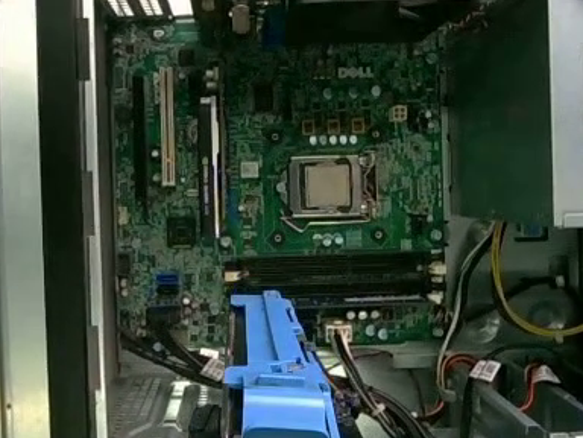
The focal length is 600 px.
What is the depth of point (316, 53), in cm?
44.6
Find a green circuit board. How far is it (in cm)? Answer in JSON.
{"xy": [330, 134], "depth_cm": 44.4}
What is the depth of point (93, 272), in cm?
29.5
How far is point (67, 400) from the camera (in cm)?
28.9
